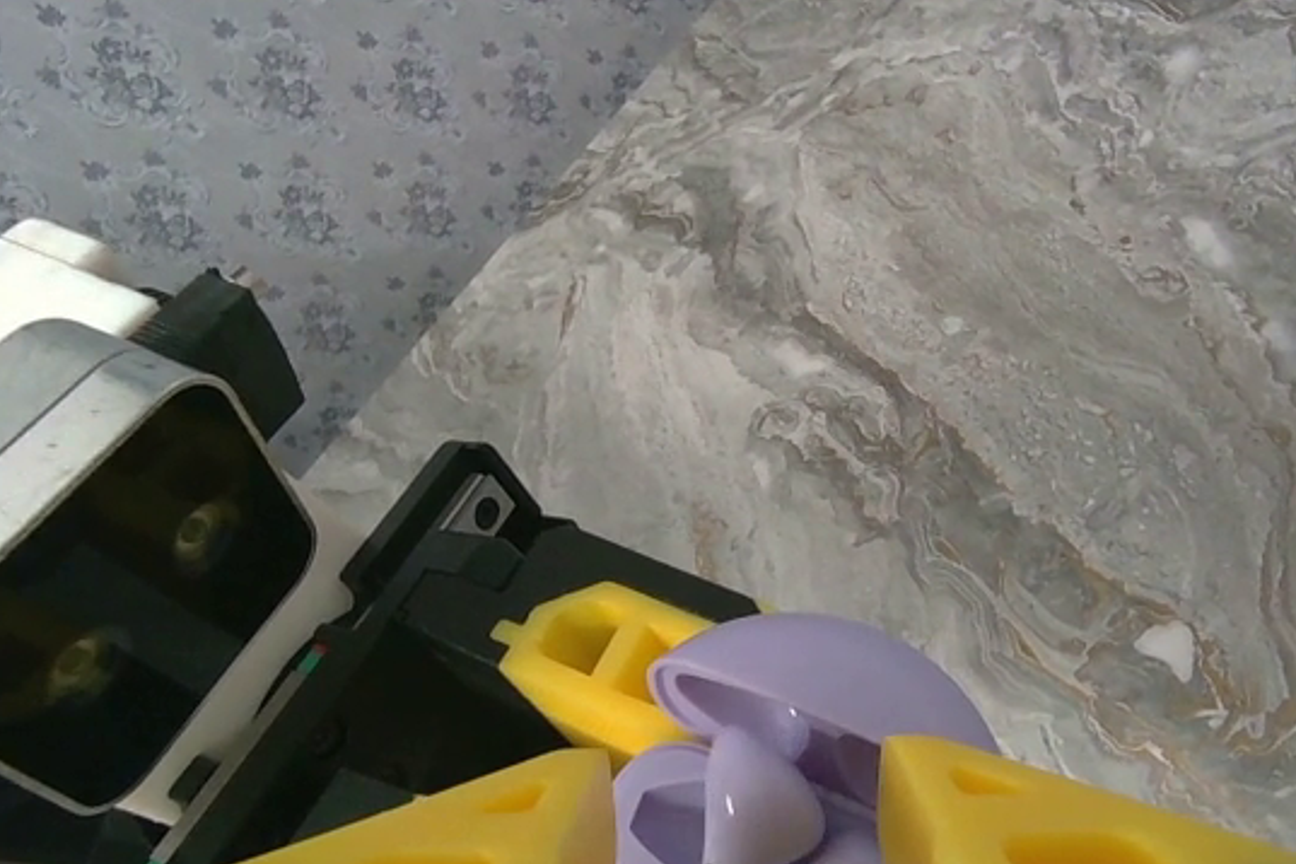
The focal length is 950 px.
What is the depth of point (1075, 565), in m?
0.367
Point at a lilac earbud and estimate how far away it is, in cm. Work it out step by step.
Pixel: (766, 819)
Edges: (706, 825), (824, 830)
Size in pixels = sqrt((824 - 706)**2 + (830 - 825)**2) = 118 px
True size ~ 1.3 cm
Depth = focal length * true size / size in pixels = 950 * 1.3 / 118 = 10.5 cm
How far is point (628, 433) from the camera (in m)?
0.527
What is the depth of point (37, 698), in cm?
9.5
